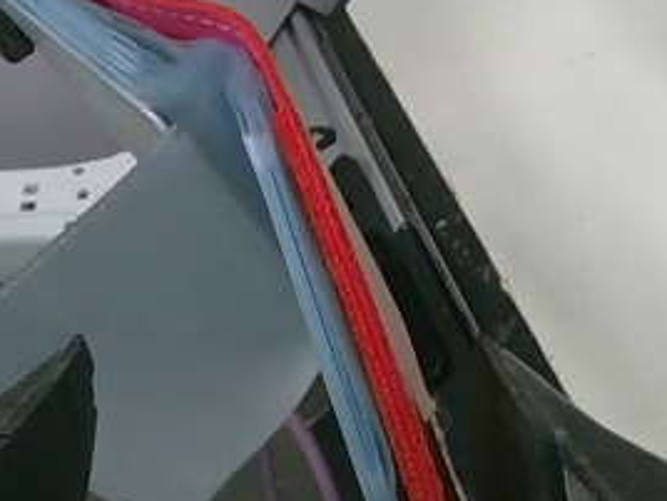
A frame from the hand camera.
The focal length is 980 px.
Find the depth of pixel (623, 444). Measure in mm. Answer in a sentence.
The distance between the lens and pixel (623, 444) is 103 millimeters.
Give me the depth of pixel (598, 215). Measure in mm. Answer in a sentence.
Looking through the camera, pixel (598, 215) is about 466 millimeters away.
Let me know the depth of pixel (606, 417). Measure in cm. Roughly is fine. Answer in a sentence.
The camera sees pixel (606, 417) at a depth of 43 centimeters.
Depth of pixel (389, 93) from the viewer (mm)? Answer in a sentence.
Pixel (389, 93) sits 647 millimeters from the camera.
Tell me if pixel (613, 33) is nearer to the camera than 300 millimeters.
nope
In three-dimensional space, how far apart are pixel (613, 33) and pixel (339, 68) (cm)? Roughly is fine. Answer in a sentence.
The distance separating pixel (613, 33) and pixel (339, 68) is roughly 25 centimeters.
